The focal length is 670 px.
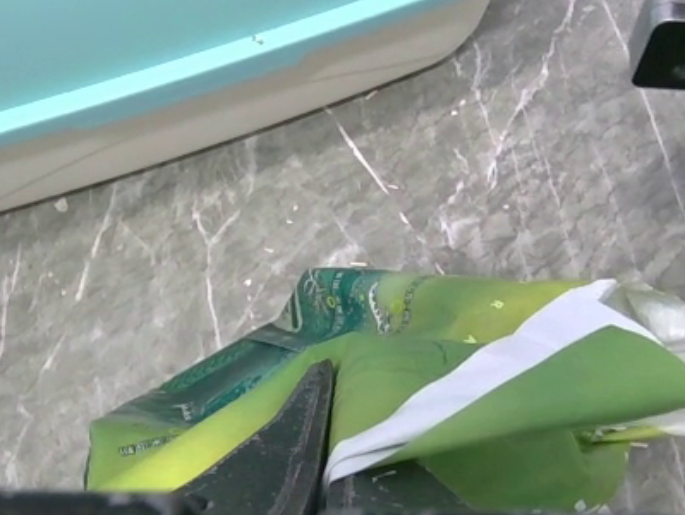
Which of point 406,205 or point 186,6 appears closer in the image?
point 186,6

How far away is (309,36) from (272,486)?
0.310m

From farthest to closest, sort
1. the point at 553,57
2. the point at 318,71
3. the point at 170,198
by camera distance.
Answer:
1. the point at 553,57
2. the point at 170,198
3. the point at 318,71

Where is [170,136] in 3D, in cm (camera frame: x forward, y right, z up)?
(41.0, -10.2, 7.2)

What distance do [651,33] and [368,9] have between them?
5.82 inches

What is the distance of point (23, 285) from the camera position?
410 millimetres

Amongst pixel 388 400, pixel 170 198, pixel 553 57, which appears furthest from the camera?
pixel 553 57

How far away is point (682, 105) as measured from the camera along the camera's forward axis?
1.423 ft

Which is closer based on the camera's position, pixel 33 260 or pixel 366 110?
pixel 33 260

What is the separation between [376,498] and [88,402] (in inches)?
13.22

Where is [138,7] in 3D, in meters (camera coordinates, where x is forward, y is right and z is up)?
(0.327, -0.096, 0.117)

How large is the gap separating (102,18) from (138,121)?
6.7 centimetres

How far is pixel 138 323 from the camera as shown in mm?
394

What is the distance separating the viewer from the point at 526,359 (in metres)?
0.110

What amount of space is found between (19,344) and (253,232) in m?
0.150

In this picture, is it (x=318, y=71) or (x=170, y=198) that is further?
(x=170, y=198)

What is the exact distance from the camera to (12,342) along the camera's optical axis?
15.54 inches

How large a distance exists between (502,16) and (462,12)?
80 millimetres

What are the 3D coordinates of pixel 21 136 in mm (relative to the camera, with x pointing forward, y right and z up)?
(349, -162, 61)

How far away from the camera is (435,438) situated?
94 mm

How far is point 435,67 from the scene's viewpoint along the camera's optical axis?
46.1cm

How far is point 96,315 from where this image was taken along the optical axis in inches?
15.67

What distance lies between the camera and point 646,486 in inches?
13.08
